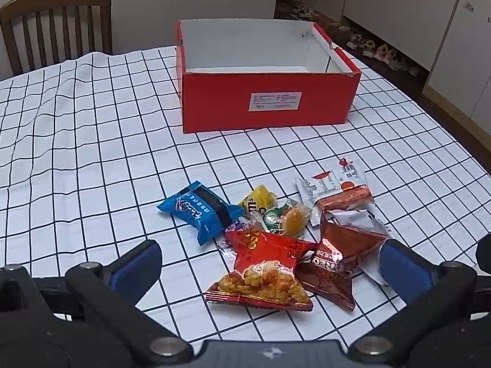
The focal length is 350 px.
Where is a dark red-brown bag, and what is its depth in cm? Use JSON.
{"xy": [338, 258], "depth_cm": 33.9}
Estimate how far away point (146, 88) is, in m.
0.599
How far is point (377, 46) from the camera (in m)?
2.547
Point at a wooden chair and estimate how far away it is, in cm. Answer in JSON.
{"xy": [56, 22], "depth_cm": 103.3}
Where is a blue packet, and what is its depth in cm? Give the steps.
Position in the image: (200, 210)
Edges: (180, 190), (225, 230)
Apparent span = √((225 − 180)² + (230 − 190)²) = 60 px
Real span ≈ 7.1 cm
Depth = focal length × real span / apparent span = 350 × 7.1 / 60 = 41.4 cm
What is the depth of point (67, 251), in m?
0.345
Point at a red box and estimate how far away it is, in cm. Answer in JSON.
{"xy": [267, 100], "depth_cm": 51.7}
